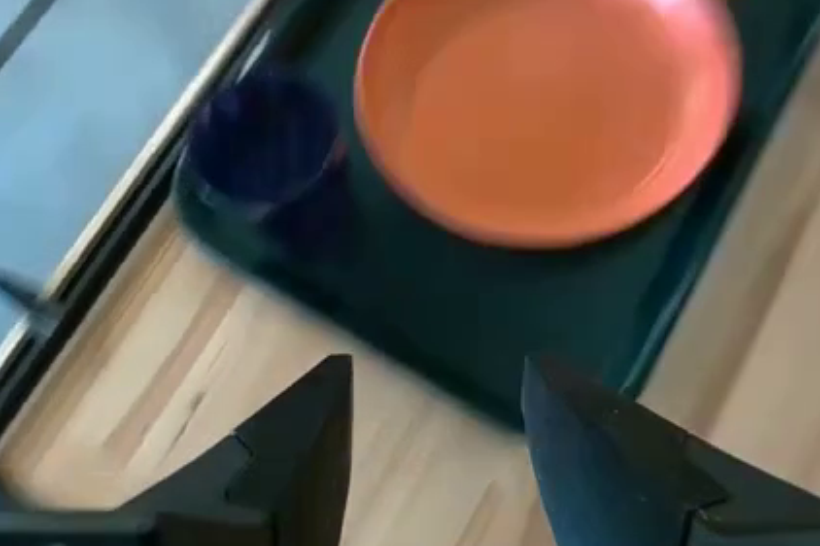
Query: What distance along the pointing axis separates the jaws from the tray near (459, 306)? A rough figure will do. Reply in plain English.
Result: About 291 millimeters.
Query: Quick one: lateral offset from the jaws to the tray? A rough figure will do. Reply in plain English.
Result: Looks like 36 millimeters right.
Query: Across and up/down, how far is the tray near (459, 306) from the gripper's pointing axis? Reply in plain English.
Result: The gripper should go 36 millimeters right and 107 millimeters down.
